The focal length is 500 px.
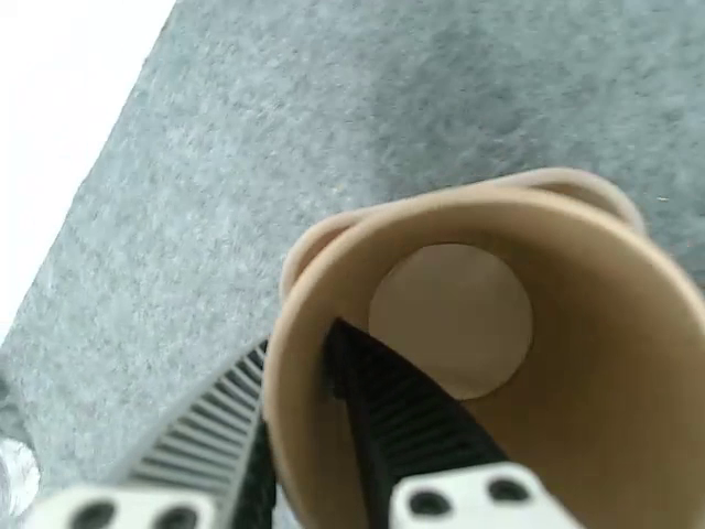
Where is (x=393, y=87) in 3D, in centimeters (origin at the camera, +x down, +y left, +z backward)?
(-7.7, -2.2, -22.2)

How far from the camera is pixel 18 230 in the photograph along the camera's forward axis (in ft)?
0.97

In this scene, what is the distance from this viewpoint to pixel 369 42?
22.1 centimetres

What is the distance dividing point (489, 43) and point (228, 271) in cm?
16.3

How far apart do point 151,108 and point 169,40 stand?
0.113 ft

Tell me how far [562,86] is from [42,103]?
263mm

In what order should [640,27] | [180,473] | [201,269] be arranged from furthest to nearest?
[201,269] > [640,27] > [180,473]

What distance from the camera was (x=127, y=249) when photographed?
0.900 ft

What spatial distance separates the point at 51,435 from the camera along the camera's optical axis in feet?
1.03

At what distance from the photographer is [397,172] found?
0.751 feet

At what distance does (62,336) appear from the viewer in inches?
11.67

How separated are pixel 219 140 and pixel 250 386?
0.17m

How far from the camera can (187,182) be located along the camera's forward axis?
25.8 centimetres

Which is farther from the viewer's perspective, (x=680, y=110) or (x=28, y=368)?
(x=28, y=368)

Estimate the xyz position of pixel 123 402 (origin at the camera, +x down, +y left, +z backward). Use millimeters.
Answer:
(83, 129, -294)

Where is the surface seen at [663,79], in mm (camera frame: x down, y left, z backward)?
(-71, -125, -195)

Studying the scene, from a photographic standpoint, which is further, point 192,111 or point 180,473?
point 192,111

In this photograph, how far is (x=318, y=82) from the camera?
0.757 feet

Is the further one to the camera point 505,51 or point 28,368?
point 28,368

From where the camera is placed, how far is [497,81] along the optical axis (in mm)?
210

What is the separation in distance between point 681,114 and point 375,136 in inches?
4.82

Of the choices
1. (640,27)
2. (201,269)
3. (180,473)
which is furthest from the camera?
(201,269)

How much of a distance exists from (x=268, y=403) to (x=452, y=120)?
0.16 metres
